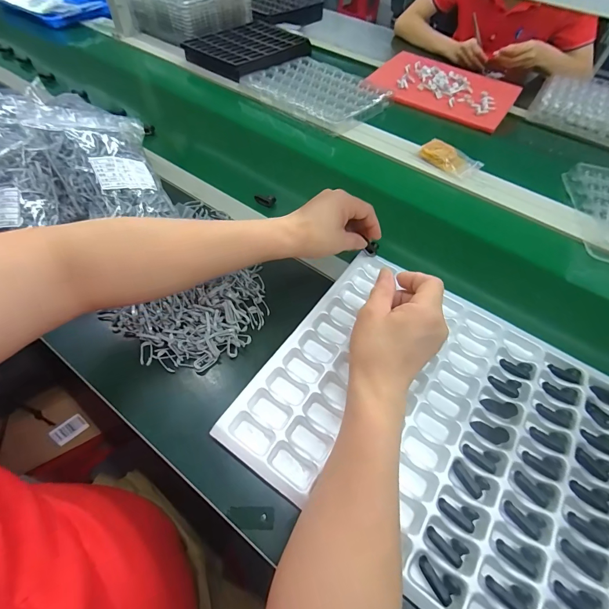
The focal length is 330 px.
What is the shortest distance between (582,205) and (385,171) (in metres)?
0.366

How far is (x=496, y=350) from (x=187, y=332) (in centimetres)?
38.1

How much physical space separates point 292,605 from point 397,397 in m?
0.175

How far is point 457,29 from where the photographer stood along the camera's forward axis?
1.062m

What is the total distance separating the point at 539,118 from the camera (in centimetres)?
77.9

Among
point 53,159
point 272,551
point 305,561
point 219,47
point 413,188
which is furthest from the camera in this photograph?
point 219,47

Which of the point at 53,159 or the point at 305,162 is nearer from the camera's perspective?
the point at 53,159

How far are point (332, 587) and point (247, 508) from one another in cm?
10.6

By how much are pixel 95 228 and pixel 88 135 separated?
214 mm

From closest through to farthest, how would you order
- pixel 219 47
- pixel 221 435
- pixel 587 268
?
pixel 221 435
pixel 587 268
pixel 219 47

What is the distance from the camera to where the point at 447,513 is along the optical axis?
1.021ft

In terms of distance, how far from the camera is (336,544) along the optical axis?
0.251 metres

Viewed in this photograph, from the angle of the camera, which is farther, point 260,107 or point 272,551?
point 260,107

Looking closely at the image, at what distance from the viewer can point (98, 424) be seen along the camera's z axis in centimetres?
57.4

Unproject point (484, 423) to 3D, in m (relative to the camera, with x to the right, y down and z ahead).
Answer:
(0.197, 0.131, 0.360)

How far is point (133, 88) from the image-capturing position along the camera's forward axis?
3.608 feet

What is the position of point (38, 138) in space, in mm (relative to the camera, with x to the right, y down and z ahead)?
(-338, -211, 417)

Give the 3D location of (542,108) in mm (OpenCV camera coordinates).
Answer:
(556, -460, 768)

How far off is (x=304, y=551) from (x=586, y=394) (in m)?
0.354

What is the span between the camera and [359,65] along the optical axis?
0.892 metres

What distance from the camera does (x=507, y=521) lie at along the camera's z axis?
1.017ft

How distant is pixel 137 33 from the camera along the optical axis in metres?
0.946
